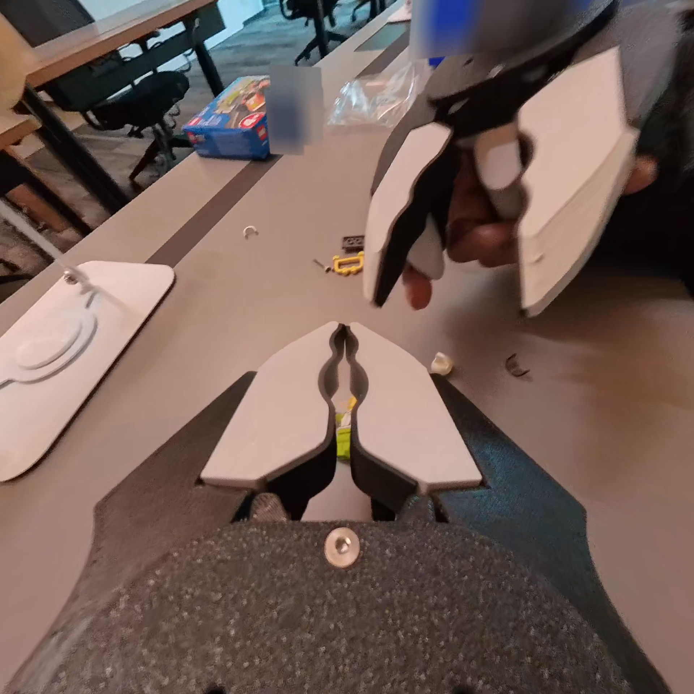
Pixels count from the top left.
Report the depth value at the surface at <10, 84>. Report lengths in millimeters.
Its depth is about 210 mm.
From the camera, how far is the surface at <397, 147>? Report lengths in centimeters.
It's roughly 14.3 cm from the lens.
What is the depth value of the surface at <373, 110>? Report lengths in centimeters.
That's 40.1 cm.
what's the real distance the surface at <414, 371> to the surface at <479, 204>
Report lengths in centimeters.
Estimated: 12.4 cm.
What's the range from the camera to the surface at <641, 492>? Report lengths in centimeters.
Approximately 14.7 cm.
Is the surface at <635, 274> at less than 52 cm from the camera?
Yes.
